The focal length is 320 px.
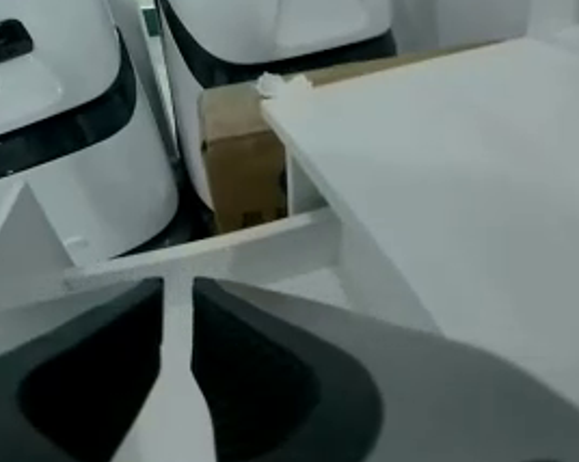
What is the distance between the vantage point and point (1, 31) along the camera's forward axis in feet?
1.135

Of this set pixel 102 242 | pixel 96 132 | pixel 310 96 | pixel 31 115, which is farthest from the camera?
pixel 102 242

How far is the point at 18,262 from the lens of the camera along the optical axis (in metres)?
0.202

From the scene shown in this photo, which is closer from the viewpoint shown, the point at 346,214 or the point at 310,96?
the point at 346,214

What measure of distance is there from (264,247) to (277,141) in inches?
5.79

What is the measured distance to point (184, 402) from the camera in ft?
0.948

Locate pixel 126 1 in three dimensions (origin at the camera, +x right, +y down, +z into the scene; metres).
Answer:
(-0.598, -0.881, 0.935)

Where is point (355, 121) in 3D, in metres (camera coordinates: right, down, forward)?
(0.050, -0.076, 0.236)

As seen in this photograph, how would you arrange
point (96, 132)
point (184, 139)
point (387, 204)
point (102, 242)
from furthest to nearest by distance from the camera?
point (184, 139) → point (102, 242) → point (96, 132) → point (387, 204)

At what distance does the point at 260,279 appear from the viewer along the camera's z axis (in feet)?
1.186

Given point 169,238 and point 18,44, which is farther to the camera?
point 169,238

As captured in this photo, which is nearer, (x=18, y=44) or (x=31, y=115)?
(x=18, y=44)

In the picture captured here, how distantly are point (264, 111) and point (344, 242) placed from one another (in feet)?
0.541

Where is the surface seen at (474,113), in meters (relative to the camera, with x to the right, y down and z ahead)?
(0.142, -0.076, 0.235)

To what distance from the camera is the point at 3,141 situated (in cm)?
46.7

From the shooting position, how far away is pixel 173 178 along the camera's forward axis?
0.905 meters

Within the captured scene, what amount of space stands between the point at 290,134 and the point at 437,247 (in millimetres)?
121

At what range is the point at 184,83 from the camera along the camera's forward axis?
676 mm

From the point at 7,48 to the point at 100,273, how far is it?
49.5 centimetres

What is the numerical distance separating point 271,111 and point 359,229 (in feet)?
0.433

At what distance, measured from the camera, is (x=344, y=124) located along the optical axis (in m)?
0.234

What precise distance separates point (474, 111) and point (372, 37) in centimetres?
54.3

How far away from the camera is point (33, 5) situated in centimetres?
35.7
